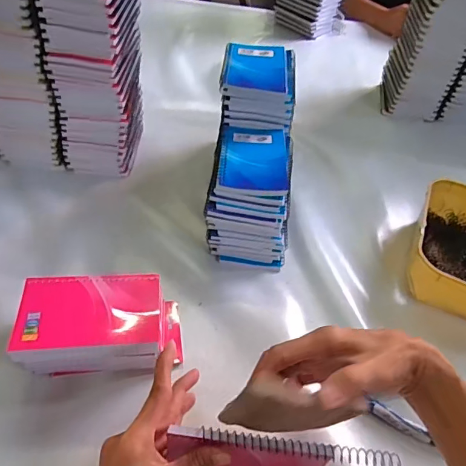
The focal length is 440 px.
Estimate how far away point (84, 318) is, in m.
0.41
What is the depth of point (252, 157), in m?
0.53
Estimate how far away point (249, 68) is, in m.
0.58
